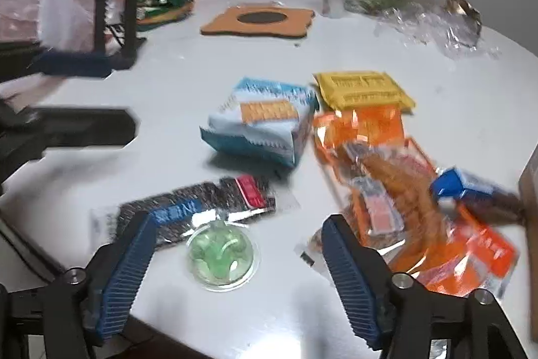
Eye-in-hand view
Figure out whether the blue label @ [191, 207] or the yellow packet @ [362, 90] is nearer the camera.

The blue label.

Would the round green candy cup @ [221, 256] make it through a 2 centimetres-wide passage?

No.

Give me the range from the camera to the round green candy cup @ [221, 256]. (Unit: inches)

6.7 inches.

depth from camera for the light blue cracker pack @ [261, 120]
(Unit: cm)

21.5 centimetres.

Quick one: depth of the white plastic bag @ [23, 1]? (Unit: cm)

35.1 centimetres.

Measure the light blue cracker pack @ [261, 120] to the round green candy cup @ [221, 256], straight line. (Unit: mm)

97 millimetres.

